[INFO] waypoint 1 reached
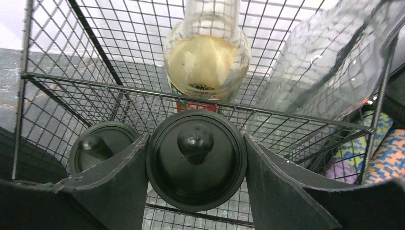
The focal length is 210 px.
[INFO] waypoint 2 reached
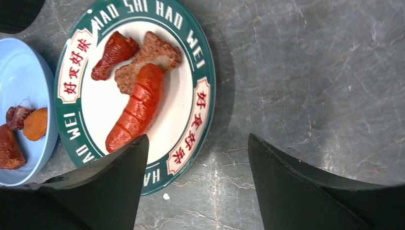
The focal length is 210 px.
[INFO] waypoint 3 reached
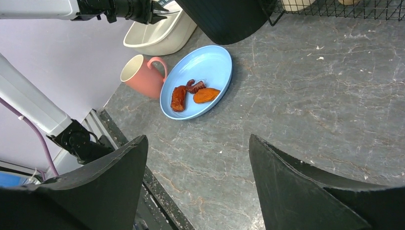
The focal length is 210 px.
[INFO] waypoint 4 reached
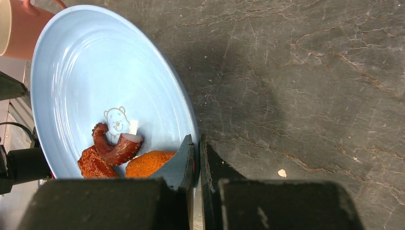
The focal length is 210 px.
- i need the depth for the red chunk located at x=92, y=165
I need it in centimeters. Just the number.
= 20.0
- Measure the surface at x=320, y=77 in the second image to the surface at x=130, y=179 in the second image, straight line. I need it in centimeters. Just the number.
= 14.6
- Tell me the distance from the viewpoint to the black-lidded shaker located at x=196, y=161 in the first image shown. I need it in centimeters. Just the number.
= 12.3
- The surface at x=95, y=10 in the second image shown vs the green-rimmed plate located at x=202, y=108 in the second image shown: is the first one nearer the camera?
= no
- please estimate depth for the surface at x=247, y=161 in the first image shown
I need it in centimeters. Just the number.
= 13.2
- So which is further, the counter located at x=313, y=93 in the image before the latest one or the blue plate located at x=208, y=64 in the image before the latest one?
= blue plate
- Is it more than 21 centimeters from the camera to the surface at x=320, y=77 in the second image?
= no
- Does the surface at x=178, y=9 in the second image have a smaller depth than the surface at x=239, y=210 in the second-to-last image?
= yes
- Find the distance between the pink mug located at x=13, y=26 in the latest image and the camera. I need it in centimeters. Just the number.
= 27.0
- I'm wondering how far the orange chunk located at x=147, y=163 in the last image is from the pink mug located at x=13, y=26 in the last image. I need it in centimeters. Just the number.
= 27.3
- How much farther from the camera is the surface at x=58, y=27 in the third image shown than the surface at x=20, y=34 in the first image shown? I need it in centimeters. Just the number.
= 29.7
